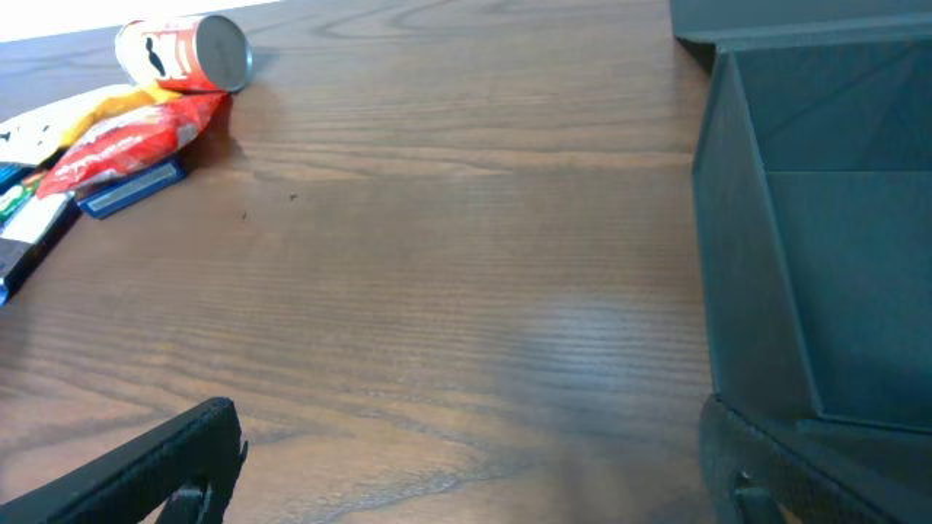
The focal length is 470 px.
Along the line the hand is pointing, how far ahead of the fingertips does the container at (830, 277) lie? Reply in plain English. Measured along the approach axis, the fingertips are short of the container at (830, 277) by 13.1 cm.
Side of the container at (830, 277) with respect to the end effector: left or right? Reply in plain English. To center on the container at (830, 277), the arm must translate right.
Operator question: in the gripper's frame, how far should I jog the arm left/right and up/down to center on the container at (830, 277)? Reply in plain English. The in-plane displacement from the gripper axis to the container at (830, 277) amounts to 17.6 cm right and 3.0 cm down.
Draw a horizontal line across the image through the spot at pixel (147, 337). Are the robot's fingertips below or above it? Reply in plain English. The robot's fingertips appear below the spot at pixel (147, 337) in the image.
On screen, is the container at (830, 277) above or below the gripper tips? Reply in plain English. In the 2D image, the container at (830, 277) is above the gripper tips.
